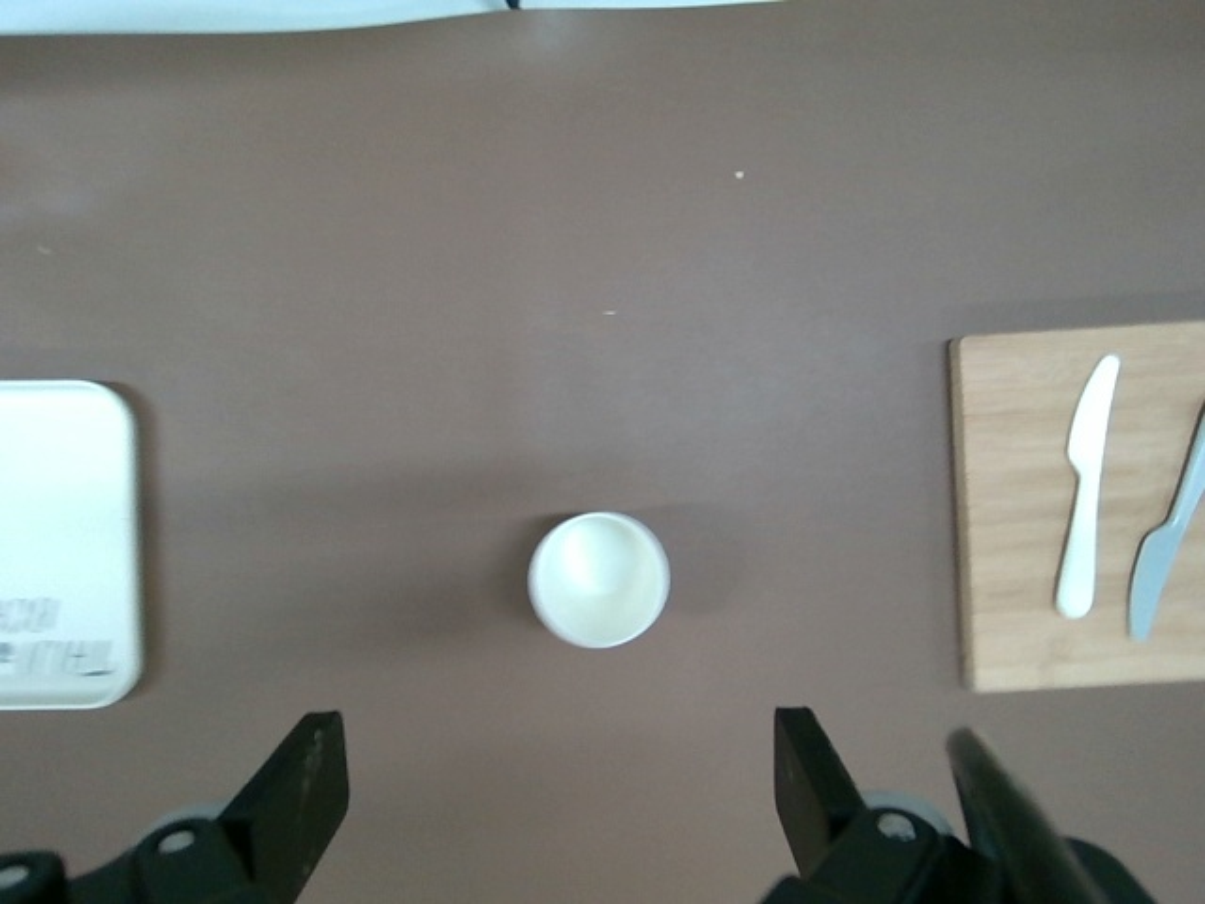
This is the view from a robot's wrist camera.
camera to the white cup distance pls
[meters] Digits only.
Answer:
0.459
In the real world, how wide is the white cup in meters? Digits only.
Answer:
0.080
